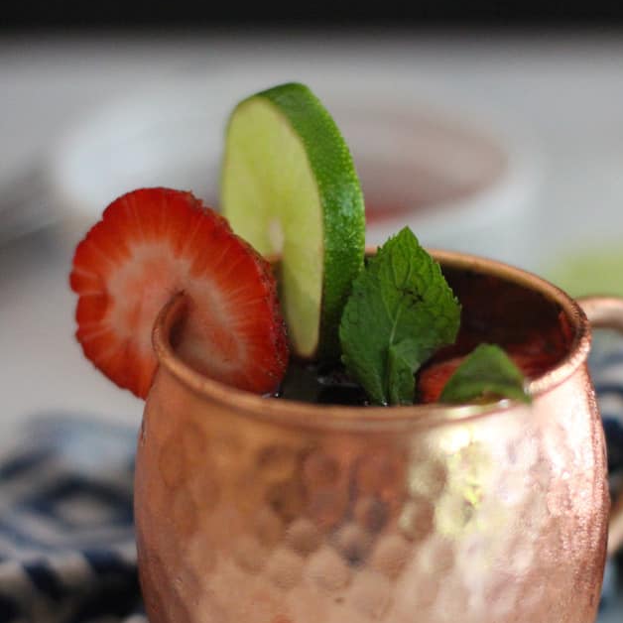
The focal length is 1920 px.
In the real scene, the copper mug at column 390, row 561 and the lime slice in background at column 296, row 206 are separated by 7.2 centimetres, point to point.
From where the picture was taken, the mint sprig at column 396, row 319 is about 35.5 centimetres away.
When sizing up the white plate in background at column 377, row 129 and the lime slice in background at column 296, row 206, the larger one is the white plate in background.
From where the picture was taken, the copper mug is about 33.2 centimetres away.
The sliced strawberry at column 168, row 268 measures 3.7 centimetres across.
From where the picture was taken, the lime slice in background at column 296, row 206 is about 35.9 centimetres away.
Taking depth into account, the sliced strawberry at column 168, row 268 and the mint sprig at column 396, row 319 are 4.4 centimetres apart.
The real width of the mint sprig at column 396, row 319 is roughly 2.1 centimetres.
